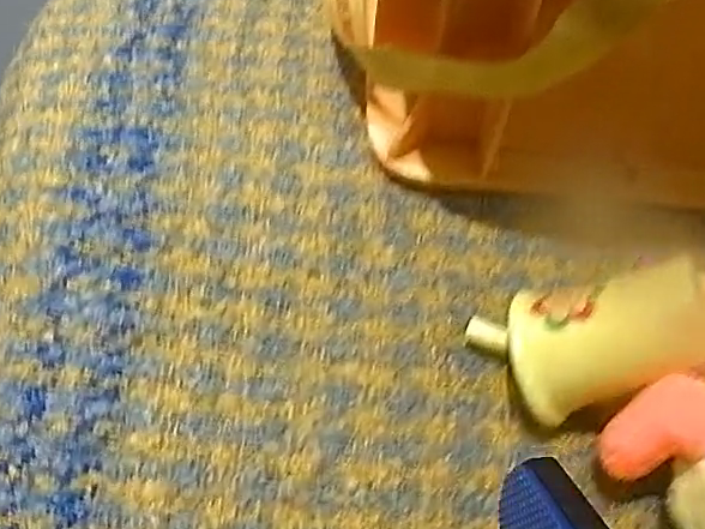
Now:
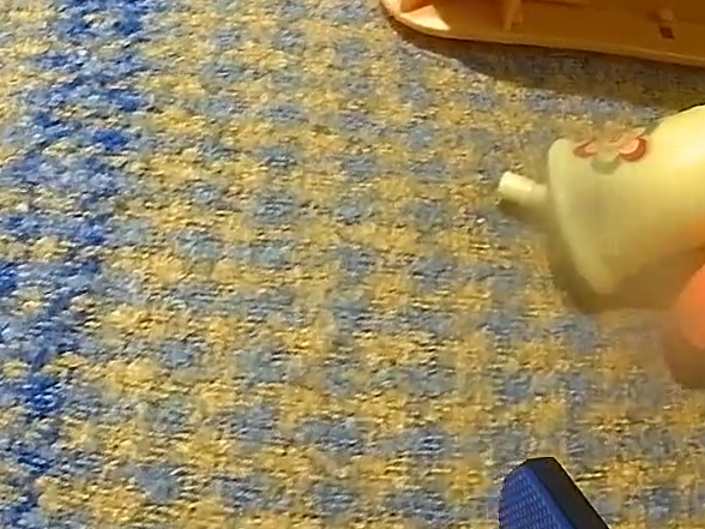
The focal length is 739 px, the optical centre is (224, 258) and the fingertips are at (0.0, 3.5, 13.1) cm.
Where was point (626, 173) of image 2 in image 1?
[574, 330]
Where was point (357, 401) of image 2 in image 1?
[338, 518]
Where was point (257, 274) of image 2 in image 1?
[255, 406]
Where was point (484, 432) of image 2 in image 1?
out of view
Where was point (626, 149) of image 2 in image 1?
[576, 307]
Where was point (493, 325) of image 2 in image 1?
[456, 452]
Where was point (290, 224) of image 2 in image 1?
[284, 362]
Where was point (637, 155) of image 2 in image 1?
[584, 314]
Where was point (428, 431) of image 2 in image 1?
out of view
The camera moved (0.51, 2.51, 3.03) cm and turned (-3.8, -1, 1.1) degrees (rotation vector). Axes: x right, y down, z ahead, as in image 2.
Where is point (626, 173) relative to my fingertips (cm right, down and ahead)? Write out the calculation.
Same point in image 1: (574, 330)
Lens distortion: too large to triangulate
Depth by eye ≈ 15.4 cm
Right of the camera ≈ 9.4 cm
Down from the camera ≈ -2.0 cm
Offset = (right, down, depth) - fingertips = (9.4, -2.0, 15.4) - (0.0, 3.5, 13.1) = (9.4, -5.5, 2.3) cm
Between the fingers? no
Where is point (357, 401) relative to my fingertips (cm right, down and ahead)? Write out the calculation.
Same point in image 1: (338, 518)
Lens distortion: too large to triangulate
Depth by eye ≈ 16.7 cm
Right of the camera = (x - centre x) · depth / focal length = (357 - 224) · 16.7 / 739 = 3.0 cm
Down from the camera = (y - centre y) · depth / focal length = (401 - 258) · 16.7 / 739 = 3.2 cm
Offset = (right, down, depth) - fingertips = (3.0, 3.2, 16.7) - (0.0, 3.5, 13.1) = (3.0, -0.3, 3.6) cm
Between the fingers? no
